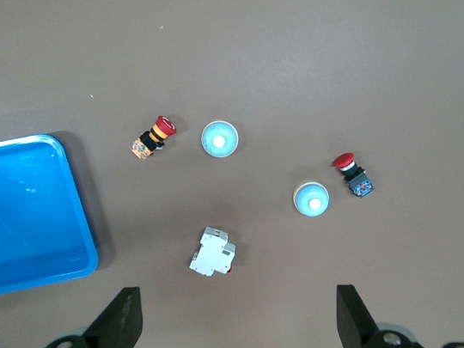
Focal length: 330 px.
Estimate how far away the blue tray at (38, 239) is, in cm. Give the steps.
True span ≈ 26.4 cm
Opposite edges: (13, 140), (42, 285)
Span in pixels = sqrt((42 - 13)^2 + (285 - 140)^2) = 148 px
Distance from the camera = focal length * true span / span in pixels = 330 * 26.4 / 148 = 58.9 cm
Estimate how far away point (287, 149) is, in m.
0.600
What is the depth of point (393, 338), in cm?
10.3
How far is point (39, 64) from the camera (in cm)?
55.4
